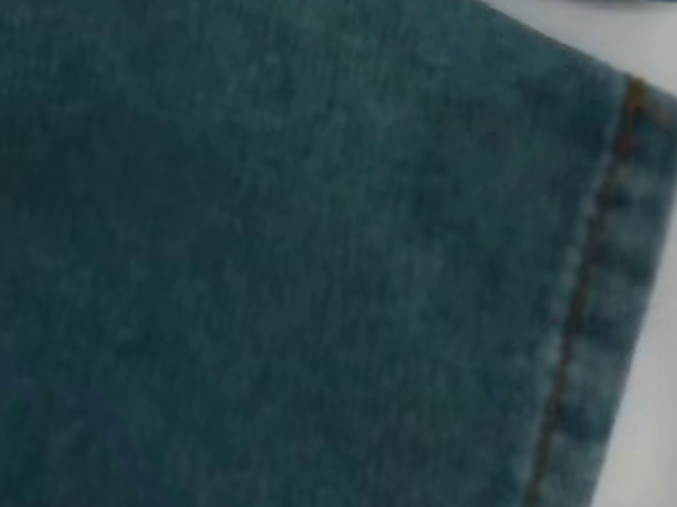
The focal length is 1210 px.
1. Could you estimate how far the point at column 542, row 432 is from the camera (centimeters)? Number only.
23.9
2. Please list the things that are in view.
Stitched denim-like fabric, pale surface
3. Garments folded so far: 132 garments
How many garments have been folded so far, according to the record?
132 garments
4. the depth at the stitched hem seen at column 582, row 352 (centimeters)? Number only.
24.5
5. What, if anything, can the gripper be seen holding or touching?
No gripper contact is visible.
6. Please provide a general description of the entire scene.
A piece of dark blue-green denim-like fabric fills most of the view, with a line of brownish-orange stitching running along its right edge. It lies against a pale, plain surface visible at the upper right and lower right. The image is somewhat blurry.
